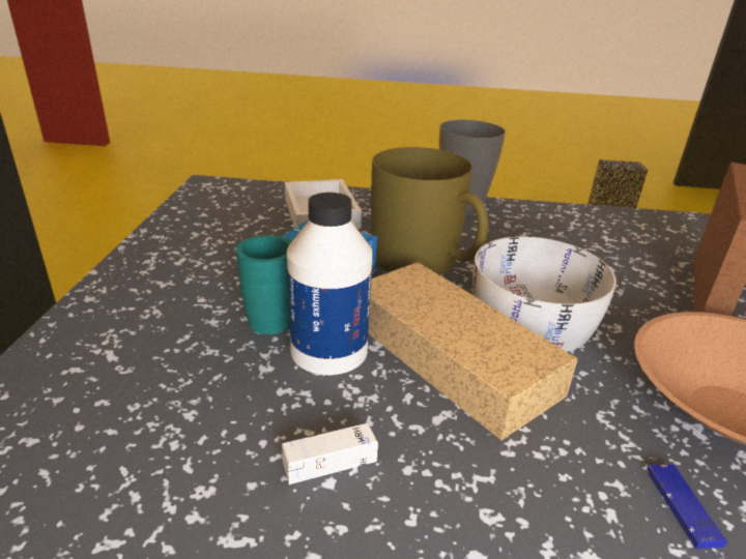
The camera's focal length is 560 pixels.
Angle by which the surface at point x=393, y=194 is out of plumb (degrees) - 1 degree
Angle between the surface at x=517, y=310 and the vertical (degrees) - 3 degrees
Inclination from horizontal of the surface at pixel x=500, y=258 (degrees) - 85 degrees
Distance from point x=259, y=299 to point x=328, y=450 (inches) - 5.9 inches
